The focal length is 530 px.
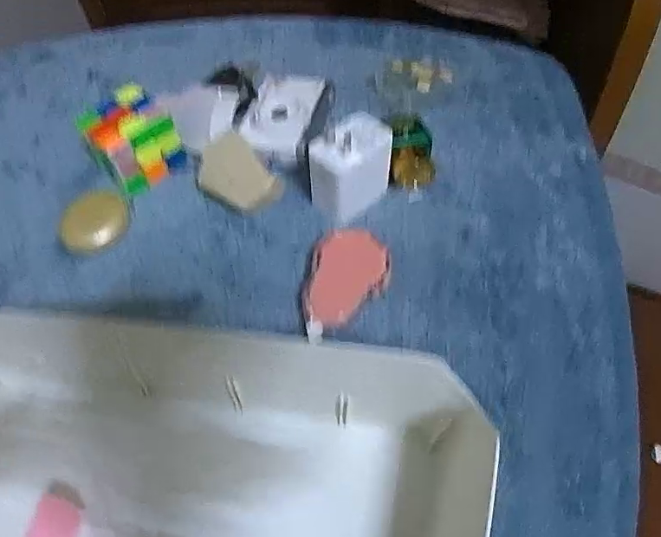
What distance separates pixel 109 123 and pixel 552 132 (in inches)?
13.31

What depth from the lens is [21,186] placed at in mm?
392

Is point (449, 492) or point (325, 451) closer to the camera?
point (449, 492)

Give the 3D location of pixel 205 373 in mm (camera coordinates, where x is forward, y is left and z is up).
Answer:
(259, 62, -52)

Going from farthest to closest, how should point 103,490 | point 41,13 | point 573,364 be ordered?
point 41,13 > point 573,364 > point 103,490

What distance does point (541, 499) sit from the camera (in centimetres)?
26.1

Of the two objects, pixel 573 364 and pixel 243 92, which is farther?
pixel 243 92

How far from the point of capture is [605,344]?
0.31 m

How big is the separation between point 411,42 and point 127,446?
16.69 inches

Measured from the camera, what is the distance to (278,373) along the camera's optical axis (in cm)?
24.3

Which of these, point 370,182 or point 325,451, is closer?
point 325,451

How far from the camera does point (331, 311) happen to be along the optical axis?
0.30m

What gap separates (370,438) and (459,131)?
25.3 cm

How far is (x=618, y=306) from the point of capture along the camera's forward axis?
0.33 m

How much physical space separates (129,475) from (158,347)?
87mm

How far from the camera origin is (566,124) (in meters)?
0.42

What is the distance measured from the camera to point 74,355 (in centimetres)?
26.3

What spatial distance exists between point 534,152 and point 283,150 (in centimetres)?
19.3

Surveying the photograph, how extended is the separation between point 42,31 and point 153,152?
116.0 cm

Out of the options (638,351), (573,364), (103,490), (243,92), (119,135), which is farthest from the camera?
(638,351)

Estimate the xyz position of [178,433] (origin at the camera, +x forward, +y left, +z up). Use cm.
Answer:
(27.8, 8.4, -9.1)

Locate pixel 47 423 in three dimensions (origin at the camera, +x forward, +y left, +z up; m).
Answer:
(0.281, 0.170, -0.088)

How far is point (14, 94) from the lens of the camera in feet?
1.54
